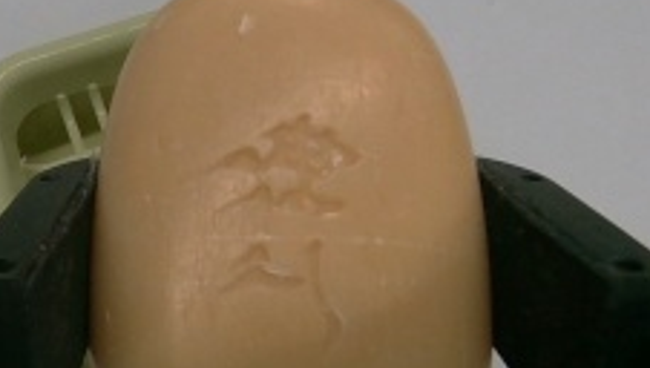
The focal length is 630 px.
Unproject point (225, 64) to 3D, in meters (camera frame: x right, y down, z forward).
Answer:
(-0.013, -0.016, 0.083)

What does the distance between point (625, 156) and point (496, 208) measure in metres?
0.13

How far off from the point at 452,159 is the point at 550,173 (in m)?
0.12

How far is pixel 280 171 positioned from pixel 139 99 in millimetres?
23

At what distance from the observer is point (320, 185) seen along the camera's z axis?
79 mm

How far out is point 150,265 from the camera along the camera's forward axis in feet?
0.25

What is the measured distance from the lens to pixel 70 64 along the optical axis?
0.15m

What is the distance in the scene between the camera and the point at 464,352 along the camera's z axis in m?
0.08

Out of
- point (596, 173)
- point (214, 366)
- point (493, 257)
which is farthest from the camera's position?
point (596, 173)

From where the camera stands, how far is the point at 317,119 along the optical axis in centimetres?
8.1

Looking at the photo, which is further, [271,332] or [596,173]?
[596,173]

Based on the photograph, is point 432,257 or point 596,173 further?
point 596,173

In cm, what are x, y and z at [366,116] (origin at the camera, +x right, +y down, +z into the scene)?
(0.5, -0.9, 8.3)

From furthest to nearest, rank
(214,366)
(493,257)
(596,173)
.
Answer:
(596,173)
(493,257)
(214,366)

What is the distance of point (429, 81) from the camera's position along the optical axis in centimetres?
9.1

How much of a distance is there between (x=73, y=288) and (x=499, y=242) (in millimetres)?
58

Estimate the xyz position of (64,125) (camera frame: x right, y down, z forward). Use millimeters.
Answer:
(-70, -16, 159)

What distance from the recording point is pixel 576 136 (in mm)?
203

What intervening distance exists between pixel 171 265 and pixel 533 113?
0.511 feet

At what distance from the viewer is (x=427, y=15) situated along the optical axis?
0.22m

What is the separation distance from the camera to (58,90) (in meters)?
0.15

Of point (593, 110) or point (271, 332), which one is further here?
point (593, 110)
